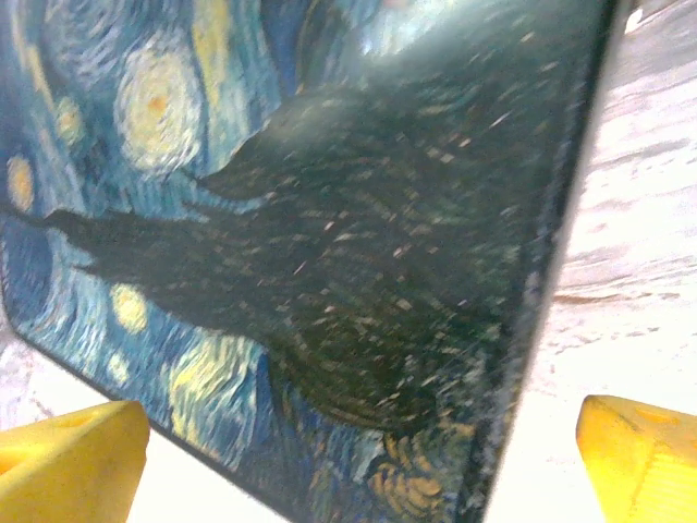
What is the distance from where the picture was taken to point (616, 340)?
13.3cm

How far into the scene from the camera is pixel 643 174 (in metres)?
0.124

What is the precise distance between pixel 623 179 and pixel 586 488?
10.3 cm

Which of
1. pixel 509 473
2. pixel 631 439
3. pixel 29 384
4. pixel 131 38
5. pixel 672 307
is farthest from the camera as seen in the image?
pixel 29 384

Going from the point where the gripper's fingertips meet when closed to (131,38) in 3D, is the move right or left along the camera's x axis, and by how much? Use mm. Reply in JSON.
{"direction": "left", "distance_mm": 55}

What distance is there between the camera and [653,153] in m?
0.122

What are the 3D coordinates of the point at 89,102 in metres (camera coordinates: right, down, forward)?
(-0.071, -0.043, 0.114)

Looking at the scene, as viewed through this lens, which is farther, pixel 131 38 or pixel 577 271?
pixel 577 271

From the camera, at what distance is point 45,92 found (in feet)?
0.401

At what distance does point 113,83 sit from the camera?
108 mm

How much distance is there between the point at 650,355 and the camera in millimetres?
129

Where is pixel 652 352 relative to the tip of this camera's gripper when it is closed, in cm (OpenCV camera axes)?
(9.0, -0.7, 3.6)

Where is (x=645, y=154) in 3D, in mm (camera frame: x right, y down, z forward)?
(85, -31, 123)

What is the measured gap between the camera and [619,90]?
0.407 ft

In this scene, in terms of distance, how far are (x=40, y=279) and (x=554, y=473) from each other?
0.189 meters

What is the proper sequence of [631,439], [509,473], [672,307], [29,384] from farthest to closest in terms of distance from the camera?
[29,384], [509,473], [672,307], [631,439]

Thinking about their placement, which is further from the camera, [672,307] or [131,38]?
[672,307]

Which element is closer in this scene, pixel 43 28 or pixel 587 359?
pixel 43 28

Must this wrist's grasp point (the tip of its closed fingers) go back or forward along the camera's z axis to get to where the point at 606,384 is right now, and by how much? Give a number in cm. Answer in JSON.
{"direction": "forward", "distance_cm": 4.4}

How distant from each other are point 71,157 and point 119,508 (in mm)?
95

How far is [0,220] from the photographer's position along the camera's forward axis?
14.8 cm

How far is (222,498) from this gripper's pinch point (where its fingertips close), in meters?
0.198

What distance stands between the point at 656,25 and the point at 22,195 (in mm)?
199

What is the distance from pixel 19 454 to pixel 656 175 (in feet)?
0.534

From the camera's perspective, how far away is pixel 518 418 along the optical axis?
15.2 cm

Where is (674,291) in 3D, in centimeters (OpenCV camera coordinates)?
(9.4, 0.9, 12.4)

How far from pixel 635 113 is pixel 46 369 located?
0.410 meters
